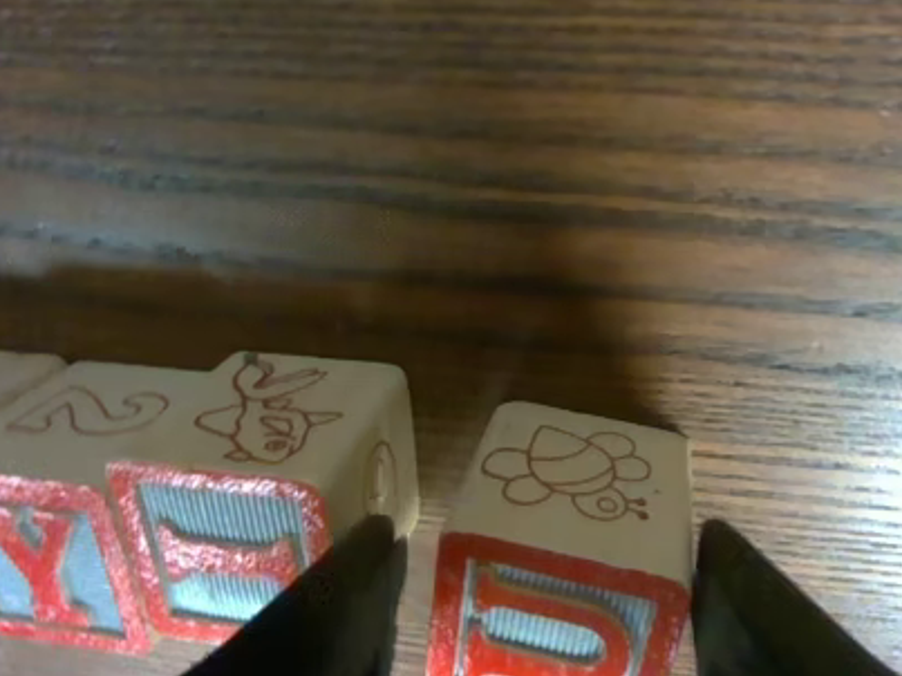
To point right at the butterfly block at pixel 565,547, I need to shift 3 mm right and 9 mm up.
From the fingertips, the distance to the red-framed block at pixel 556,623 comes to 10 mm.
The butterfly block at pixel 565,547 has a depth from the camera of 84 mm.
